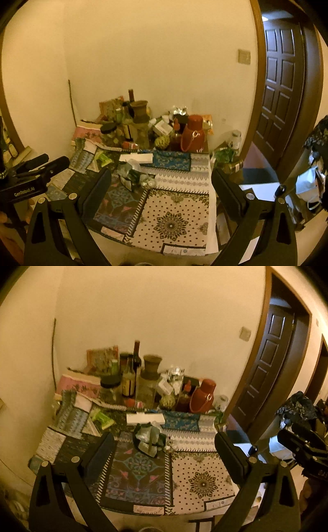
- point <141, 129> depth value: 601 mm
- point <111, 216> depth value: 341 mm
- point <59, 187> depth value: 425 mm
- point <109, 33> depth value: 581 mm
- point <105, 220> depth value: 326 mm
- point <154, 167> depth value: 528 mm
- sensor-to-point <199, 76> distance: 646 mm
